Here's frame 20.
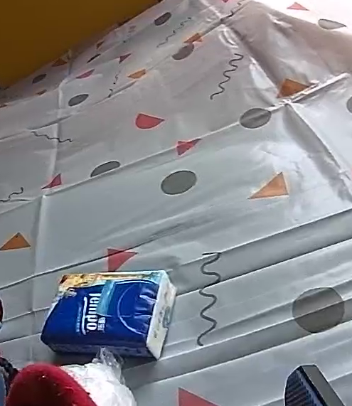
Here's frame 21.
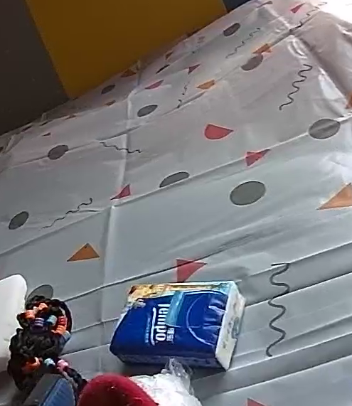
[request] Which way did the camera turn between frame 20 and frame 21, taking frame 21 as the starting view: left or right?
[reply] Right.
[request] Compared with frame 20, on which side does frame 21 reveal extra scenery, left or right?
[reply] Left.
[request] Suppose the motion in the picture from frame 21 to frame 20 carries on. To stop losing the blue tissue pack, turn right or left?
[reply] Left.
